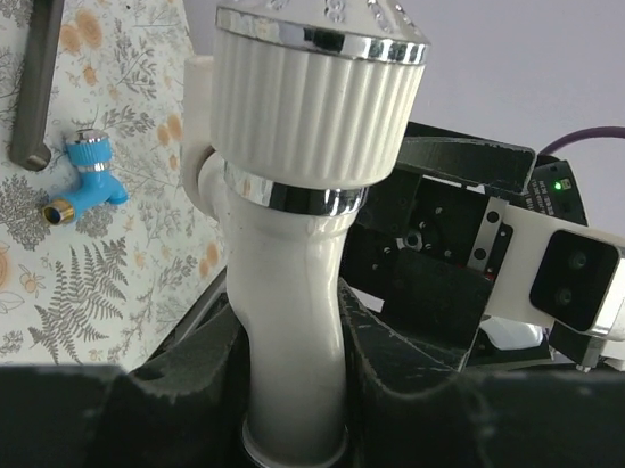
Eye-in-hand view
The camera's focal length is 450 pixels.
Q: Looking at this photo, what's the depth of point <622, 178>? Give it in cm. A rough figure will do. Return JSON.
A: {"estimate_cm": 76}
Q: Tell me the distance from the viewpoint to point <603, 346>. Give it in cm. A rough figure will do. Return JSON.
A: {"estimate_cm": 20}
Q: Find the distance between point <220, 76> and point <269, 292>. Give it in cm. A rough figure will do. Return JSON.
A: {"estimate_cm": 5}
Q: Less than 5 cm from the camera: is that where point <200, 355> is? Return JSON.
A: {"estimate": false}
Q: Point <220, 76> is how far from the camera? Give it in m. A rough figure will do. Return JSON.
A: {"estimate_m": 0.09}
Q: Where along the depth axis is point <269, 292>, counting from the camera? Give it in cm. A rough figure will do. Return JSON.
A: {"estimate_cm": 10}
